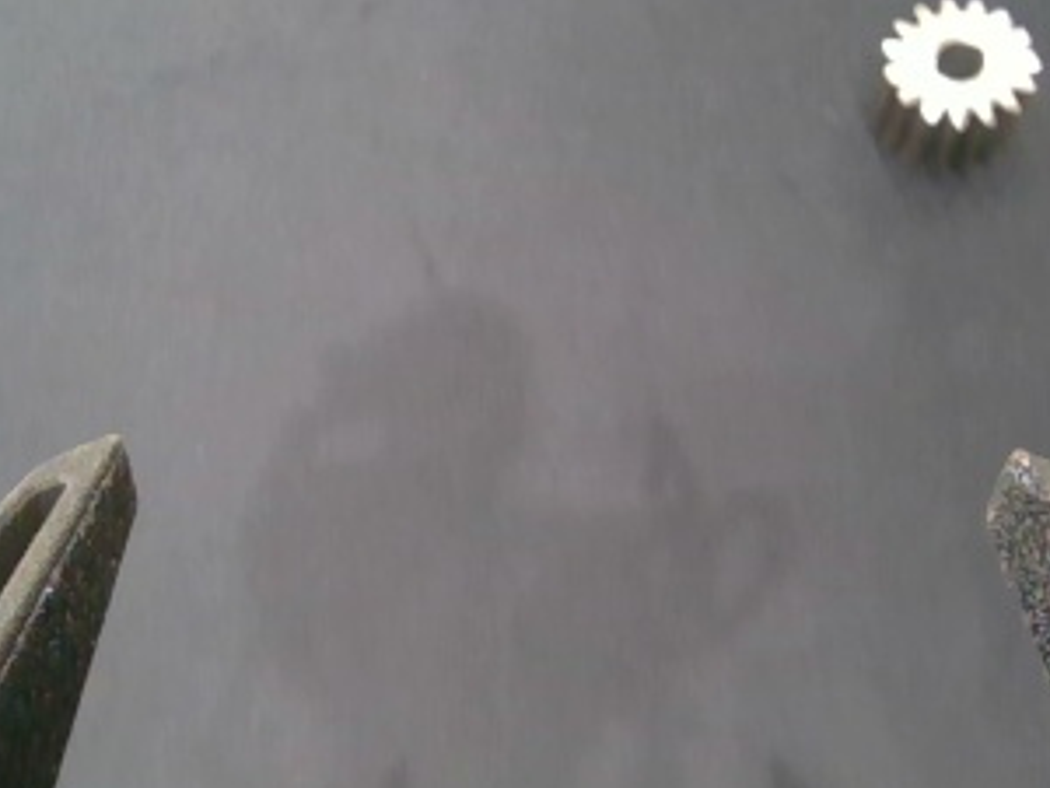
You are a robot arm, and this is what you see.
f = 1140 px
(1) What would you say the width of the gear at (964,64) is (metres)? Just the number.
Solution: 0.041
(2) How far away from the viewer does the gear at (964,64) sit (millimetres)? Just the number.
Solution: 328
